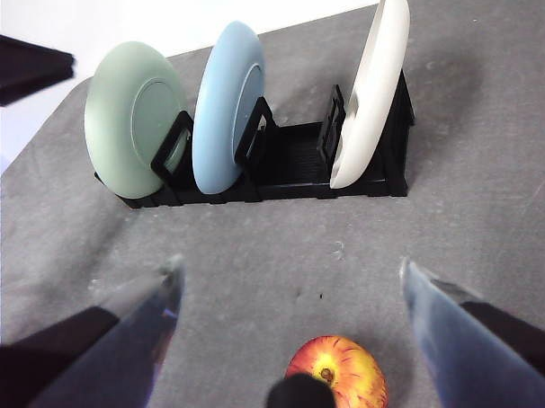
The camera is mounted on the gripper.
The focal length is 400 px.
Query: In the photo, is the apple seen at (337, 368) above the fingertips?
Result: No.
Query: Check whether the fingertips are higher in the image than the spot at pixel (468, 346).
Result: Yes.
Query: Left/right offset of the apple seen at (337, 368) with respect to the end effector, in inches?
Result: That's 1.2 in right.
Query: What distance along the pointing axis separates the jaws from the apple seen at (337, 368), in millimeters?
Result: The apple seen at (337, 368): 106 mm.
